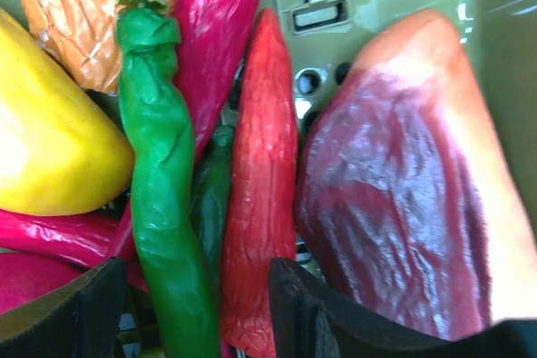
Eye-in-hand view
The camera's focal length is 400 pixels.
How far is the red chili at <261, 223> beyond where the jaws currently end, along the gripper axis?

0.015 m.

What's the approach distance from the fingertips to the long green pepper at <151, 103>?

0.031 m.

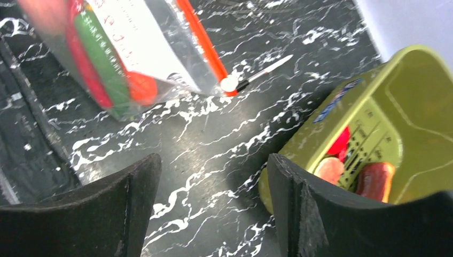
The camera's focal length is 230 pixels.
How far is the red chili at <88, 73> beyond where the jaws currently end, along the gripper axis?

0.153 m.

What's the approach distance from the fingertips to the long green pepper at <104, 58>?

0.139 m.

